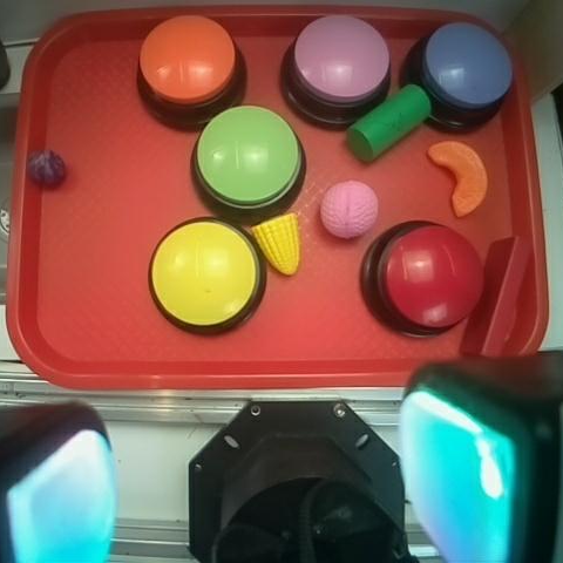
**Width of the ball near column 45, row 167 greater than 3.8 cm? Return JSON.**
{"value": false}

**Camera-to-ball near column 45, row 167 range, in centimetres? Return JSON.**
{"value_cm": 27.6}

